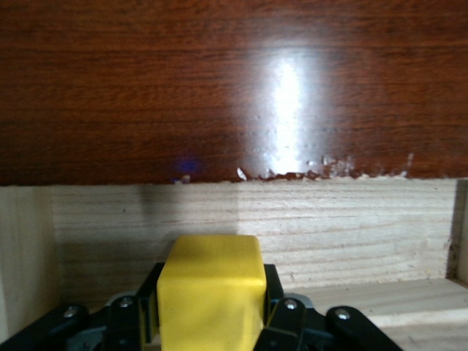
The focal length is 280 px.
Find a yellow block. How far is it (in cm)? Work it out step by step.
Location: (212, 281)
Opposite edges: (157, 292), (265, 292)
Apparent span = 265 - 157 = 108 px
Real span ≈ 4.8 cm
Depth = focal length × real span / apparent span = 280 × 4.8 / 108 = 12.4 cm
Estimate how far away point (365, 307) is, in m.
0.19
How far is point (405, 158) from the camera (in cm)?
11.5
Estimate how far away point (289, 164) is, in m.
0.11
